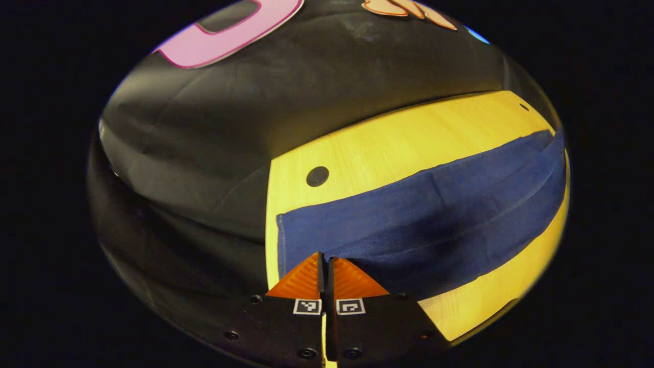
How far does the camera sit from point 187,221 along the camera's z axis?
447 millimetres

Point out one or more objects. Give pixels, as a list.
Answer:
- dark blue denim jeans (424, 214)
- pale yellow wooden table (409, 138)

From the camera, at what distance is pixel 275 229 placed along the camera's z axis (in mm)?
351
